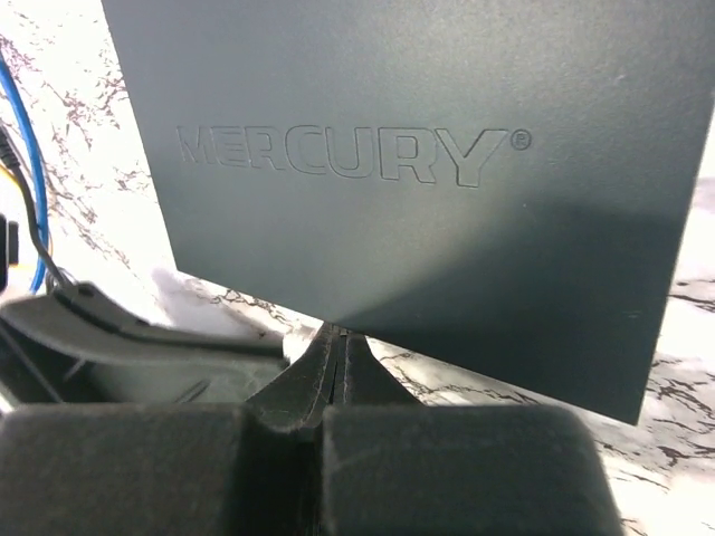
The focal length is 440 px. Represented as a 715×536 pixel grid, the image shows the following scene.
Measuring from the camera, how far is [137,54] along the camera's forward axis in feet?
0.437

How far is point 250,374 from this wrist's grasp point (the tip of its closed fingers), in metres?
0.050

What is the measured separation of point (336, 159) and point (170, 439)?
9.0 centimetres

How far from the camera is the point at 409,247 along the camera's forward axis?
11.2cm

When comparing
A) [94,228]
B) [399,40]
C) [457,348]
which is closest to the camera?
[399,40]

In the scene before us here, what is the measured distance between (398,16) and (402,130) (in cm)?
2.3

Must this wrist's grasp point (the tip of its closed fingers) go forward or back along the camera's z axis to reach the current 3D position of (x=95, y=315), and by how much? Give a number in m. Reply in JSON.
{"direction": "forward", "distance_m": 0.044}

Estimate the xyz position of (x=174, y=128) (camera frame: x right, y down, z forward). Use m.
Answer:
(-0.059, -0.045, 0.138)

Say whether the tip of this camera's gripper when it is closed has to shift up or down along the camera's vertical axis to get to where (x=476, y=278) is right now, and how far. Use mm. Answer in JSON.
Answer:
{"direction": "up", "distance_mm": 18}

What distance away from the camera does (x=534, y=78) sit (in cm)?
8.0

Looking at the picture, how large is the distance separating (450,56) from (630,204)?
4.5 centimetres

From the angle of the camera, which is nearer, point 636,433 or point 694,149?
point 694,149

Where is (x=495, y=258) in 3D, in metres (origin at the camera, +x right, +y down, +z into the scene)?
(0.031, -0.003, 0.099)

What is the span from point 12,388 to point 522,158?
0.192 meters

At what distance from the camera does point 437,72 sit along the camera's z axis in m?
0.090

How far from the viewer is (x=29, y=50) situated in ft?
0.761

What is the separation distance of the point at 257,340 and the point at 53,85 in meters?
0.180

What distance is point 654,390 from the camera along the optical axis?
0.104 metres

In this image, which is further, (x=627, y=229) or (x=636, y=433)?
(x=636, y=433)

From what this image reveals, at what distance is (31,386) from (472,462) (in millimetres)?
196

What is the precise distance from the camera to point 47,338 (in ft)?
0.551

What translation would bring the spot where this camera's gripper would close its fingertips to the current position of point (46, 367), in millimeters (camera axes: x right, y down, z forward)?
(-120, 19, 24)

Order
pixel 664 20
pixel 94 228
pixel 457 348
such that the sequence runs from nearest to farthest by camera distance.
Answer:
1. pixel 664 20
2. pixel 457 348
3. pixel 94 228

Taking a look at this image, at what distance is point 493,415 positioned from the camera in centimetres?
3.3

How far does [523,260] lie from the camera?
0.315 feet

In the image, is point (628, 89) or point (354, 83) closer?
point (628, 89)

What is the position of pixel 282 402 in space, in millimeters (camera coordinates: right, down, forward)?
(-14, 24, 78)
